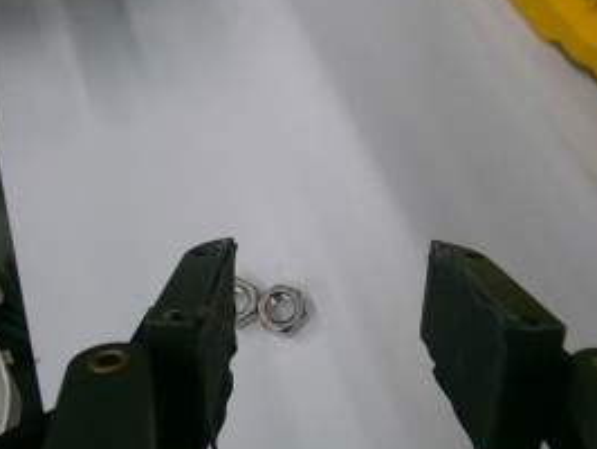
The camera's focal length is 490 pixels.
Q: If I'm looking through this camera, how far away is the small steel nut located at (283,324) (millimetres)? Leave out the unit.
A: 223
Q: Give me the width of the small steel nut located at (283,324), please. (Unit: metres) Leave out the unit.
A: 0.023
